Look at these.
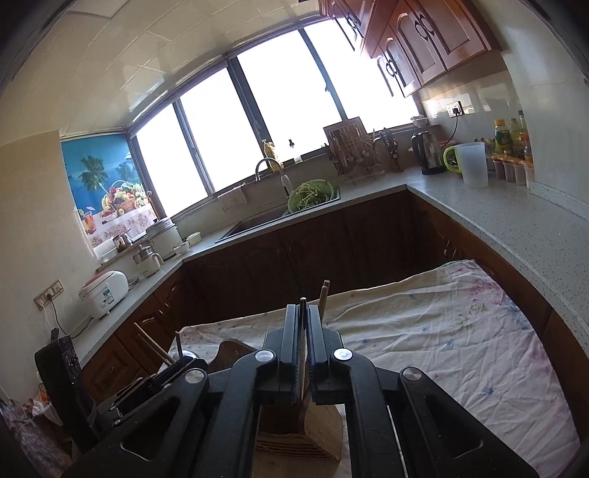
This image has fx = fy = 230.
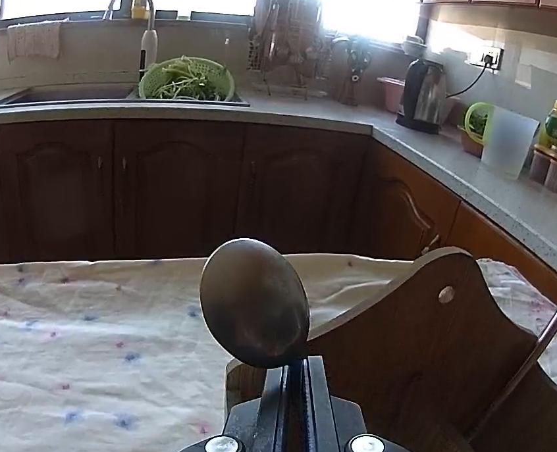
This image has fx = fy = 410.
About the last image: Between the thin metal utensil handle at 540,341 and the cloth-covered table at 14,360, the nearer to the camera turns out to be the thin metal utensil handle.
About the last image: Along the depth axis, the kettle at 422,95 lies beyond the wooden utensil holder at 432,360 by 103 centimeters.
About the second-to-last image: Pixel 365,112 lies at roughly 147 centimeters from the camera.
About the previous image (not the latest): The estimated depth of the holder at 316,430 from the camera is 16 centimeters.
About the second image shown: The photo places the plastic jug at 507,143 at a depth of 85 centimeters.
